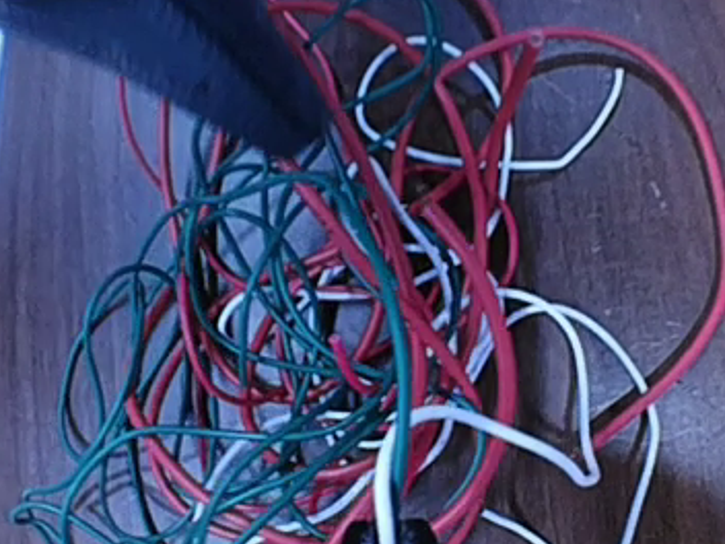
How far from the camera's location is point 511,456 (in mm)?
167

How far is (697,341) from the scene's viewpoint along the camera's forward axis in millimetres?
158

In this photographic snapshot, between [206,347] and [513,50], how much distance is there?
0.376 feet

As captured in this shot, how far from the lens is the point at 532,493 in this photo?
165 mm

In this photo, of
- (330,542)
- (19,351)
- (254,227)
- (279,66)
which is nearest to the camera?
(279,66)

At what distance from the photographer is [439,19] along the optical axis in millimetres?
187

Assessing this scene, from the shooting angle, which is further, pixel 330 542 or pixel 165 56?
pixel 330 542

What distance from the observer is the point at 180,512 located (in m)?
0.184

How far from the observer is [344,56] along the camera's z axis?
0.195 m

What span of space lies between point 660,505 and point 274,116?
137 millimetres

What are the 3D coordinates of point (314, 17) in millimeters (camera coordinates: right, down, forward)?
(-15, -76, 200)

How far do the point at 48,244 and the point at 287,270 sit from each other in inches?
3.55

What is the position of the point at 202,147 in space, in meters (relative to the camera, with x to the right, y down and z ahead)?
(-0.047, -0.036, 0.200)

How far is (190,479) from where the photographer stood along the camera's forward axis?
17.2cm

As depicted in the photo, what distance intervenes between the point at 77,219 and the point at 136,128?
0.114 feet

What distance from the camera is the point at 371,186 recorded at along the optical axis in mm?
160

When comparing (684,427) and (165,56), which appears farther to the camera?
(684,427)

